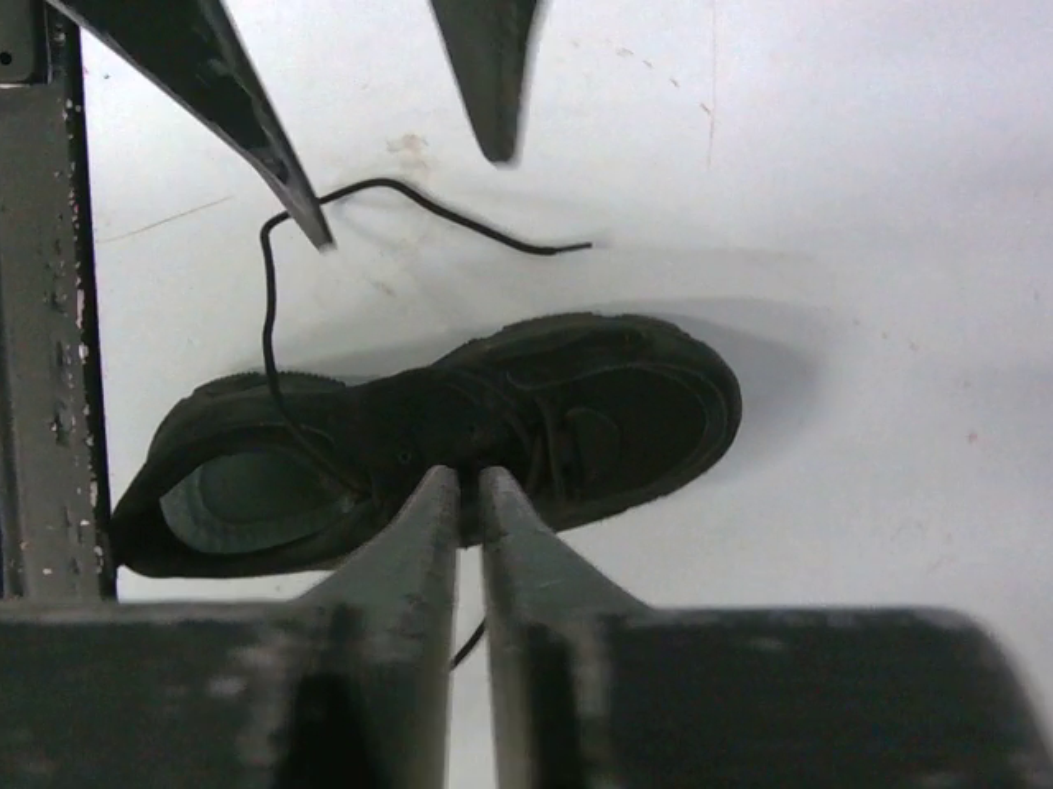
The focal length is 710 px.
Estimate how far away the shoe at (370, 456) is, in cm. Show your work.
Actual size ≈ 25.5 cm
Endpoints: (121, 502), (738, 390)
Size in the image = √((738 - 121)² + (502 - 390)²) = 627 px
Depth = focal length · actual size / size in the image = 710 · 25.5 / 627 = 28.9 cm
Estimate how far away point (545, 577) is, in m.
0.09
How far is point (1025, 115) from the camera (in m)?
0.33
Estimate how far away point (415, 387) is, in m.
0.30
